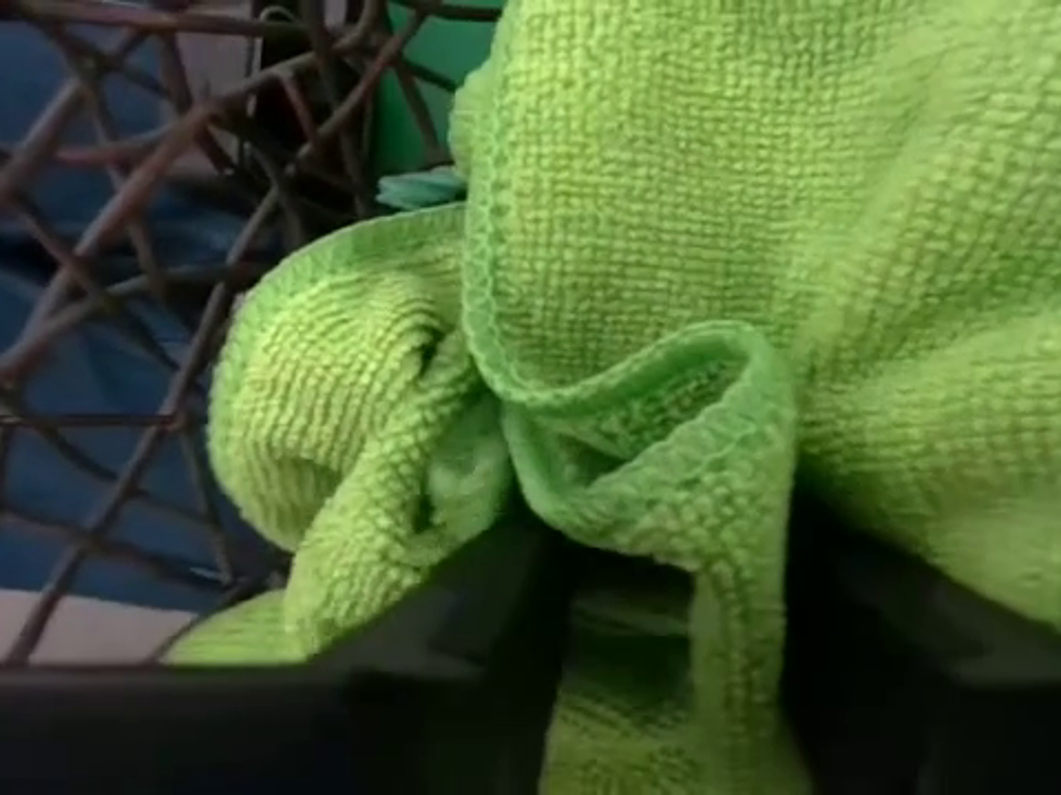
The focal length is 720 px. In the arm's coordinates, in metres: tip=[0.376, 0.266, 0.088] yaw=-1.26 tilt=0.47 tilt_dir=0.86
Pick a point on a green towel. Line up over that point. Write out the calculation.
Green towel: pixel (653, 473)
Spot straight below the gripper: (663, 517)
Offset right in the image ≈ 0.005 m
Offset up in the image ≈ 0.009 m
Image right, in the arm's axes = (cos(yaw), sin(yaw)) = (cos(-1.26), sin(-1.26)) = (0.306, -0.952)
Image up, in the arm's axes = (-sin(yaw), cos(yaw)) = (0.952, 0.306)
Move = offset right × image right + offset up × image up = 0.005 × (0.306, -0.952) + 0.009 × (0.952, 0.306) = (0.010, -0.002) m
Target = tip + move = (0.376, 0.266) + (0.010, -0.002) = (0.386, 0.264) m
Length of the move = √(0.010² + (-0.002)²) = 0.010 m
Lined up before the move (within 0.02 m)? 0.010 < 0.02, so yes
